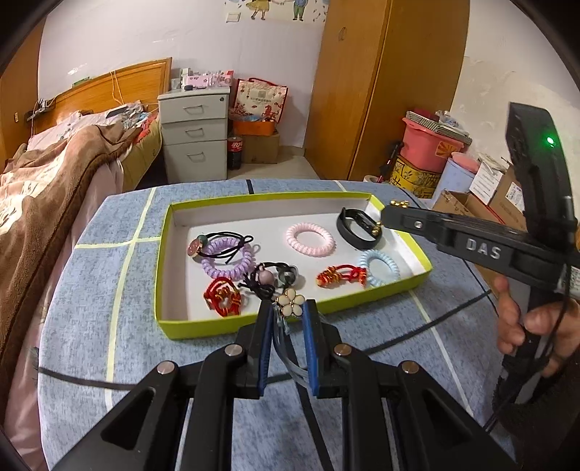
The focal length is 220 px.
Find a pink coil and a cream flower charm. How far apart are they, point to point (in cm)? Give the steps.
Pink coil: pixel (323, 250), depth ≈ 24.0 cm
Cream flower charm: pixel (290, 303), depth ≈ 11.7 cm
Gap across the image ≈ 4.6 cm
Depth gap = 24.0 - 11.7 = 12.3 cm
Total distance = sqrt(gap across the image^2 + depth gap^2) = sqrt(4.6^2 + 12.3^2) = 13.1 cm
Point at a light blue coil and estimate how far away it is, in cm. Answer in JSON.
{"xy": [367, 255], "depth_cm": 24.3}
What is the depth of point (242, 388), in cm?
6.4
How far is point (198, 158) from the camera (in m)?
1.153
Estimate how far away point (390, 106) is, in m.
0.795
